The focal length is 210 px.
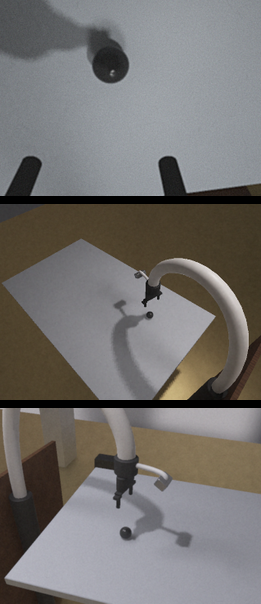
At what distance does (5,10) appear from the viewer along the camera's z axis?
0.23m

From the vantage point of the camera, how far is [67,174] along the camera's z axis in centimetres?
37.1

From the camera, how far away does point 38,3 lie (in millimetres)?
225

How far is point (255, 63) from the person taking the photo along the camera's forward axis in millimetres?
271

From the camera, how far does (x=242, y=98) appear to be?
299mm

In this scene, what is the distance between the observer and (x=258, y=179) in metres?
0.39

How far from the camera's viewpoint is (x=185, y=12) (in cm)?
23.6

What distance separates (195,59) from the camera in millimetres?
266

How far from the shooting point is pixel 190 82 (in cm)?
28.3
